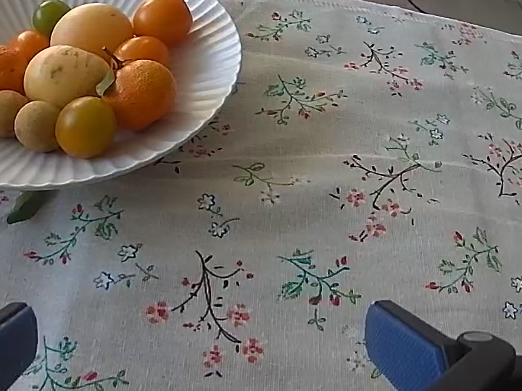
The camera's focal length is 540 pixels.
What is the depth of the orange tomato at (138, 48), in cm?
30.9
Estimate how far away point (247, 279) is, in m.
0.249
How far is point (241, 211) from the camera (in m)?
0.271
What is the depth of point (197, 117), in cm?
26.8
